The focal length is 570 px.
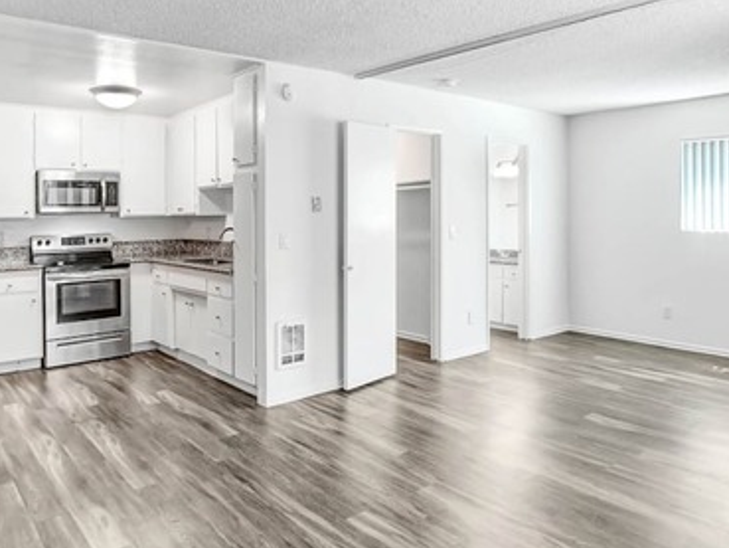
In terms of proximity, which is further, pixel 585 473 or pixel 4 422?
pixel 4 422

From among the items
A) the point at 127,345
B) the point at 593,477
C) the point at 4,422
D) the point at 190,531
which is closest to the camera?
the point at 190,531

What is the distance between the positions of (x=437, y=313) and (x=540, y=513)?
9.15ft

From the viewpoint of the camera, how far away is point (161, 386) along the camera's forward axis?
4.79m

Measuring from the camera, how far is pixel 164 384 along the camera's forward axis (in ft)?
15.9

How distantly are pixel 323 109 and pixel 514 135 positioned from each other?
8.42 feet

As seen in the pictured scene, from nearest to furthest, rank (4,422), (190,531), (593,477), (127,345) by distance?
(190,531), (593,477), (4,422), (127,345)

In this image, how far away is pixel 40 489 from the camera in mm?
2986

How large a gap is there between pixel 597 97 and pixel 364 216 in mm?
2818

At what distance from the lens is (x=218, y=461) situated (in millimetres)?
3328

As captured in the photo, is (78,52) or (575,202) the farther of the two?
(575,202)

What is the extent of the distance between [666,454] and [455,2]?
9.34 ft

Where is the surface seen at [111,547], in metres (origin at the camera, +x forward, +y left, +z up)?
(2.49, 1.08, -1.15)

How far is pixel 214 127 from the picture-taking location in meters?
5.33

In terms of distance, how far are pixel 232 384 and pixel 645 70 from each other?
423cm

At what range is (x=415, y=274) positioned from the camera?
21.3 feet

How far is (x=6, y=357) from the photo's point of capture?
516 cm

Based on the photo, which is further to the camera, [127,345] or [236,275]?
[127,345]

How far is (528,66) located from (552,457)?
2.86 metres

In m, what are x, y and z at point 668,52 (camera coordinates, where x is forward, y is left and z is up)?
(4.01, -2.17, 1.59)

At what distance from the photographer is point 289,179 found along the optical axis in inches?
168

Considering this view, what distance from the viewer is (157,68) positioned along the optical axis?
415 cm

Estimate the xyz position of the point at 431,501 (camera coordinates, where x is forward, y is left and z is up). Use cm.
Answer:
(288, -32, -110)
